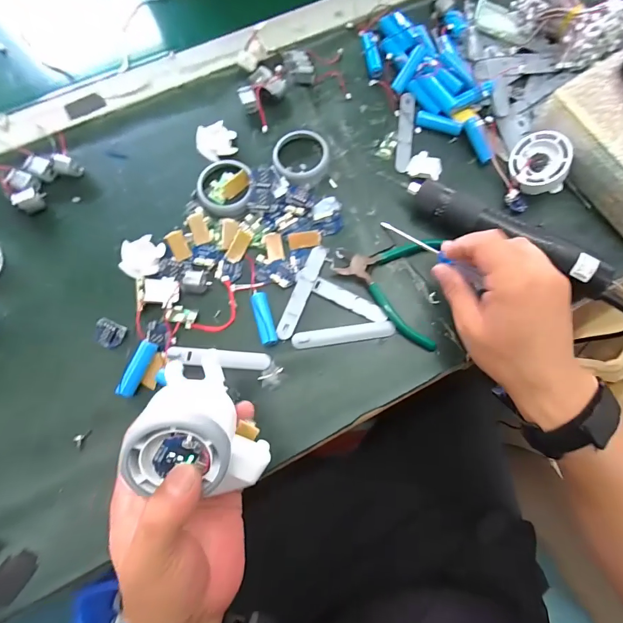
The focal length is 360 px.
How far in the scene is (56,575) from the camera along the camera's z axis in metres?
0.313

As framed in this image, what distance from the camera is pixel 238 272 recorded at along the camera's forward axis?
36.7cm

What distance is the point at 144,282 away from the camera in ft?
1.185

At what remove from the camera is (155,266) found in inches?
14.37

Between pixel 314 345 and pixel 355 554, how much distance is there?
0.899 ft

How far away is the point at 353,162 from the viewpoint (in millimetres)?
386

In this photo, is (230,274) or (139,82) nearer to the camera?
(230,274)

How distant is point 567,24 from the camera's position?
36.5 centimetres

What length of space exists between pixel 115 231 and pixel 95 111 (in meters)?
0.144

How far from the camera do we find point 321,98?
0.414 meters

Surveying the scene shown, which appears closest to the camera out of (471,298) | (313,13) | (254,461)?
(254,461)

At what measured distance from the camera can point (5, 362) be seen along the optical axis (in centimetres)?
36.0

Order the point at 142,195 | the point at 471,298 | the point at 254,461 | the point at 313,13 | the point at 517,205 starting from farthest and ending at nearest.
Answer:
the point at 313,13 > the point at 142,195 > the point at 517,205 > the point at 471,298 > the point at 254,461

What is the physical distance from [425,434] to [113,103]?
525 millimetres

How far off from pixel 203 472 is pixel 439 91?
41.7cm

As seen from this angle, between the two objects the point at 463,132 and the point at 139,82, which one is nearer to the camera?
the point at 463,132

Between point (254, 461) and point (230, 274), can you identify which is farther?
point (230, 274)

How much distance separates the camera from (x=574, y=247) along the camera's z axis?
1.005ft

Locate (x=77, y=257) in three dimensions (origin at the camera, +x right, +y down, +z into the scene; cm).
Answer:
(-22.1, -5.2, 37.8)

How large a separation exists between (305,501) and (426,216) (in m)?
0.367

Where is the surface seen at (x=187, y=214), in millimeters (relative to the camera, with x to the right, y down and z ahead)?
(-121, -96, 384)

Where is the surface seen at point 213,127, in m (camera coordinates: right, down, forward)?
(-0.099, -0.190, 0.396)

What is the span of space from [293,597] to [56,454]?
0.283 metres
